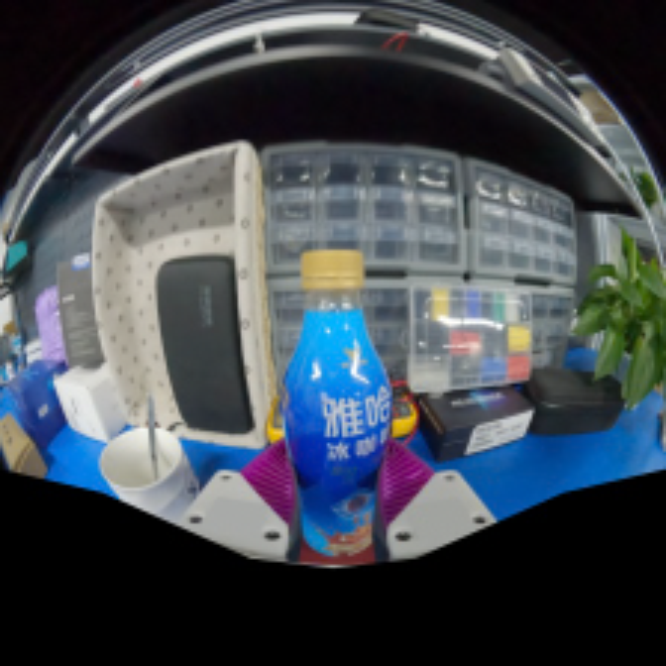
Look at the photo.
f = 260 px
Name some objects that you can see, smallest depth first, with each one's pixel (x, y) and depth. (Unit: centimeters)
- black case: [197, 304]; 24.3 cm
- black cardboard box: [465, 423]; 24.7 cm
- yellow multimeter: [405, 414]; 29.3 cm
- clear plastic organizer box: [462, 337]; 29.9 cm
- clear plastic organizer box: [518, 227]; 30.7 cm
- clear plastic organizer box: [399, 206]; 30.9 cm
- clear plastic organizer box: [385, 304]; 34.5 cm

